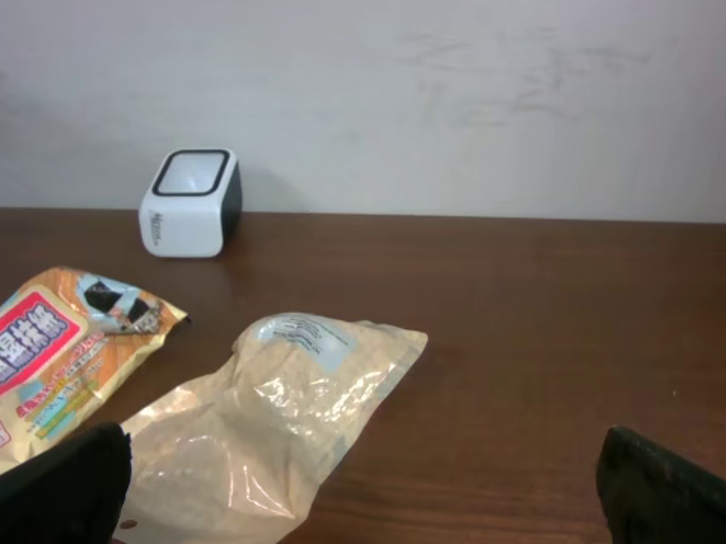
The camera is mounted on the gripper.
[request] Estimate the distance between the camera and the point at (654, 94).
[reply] 525 mm
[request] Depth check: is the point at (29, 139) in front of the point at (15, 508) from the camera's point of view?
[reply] no
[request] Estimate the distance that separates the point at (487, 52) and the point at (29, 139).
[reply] 586 mm
